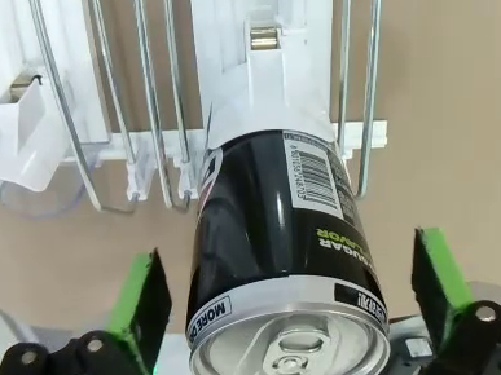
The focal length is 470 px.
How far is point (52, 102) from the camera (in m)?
0.22
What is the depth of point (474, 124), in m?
0.26
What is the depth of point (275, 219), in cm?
12.1
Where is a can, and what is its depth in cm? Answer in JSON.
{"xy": [288, 312], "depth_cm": 9.7}
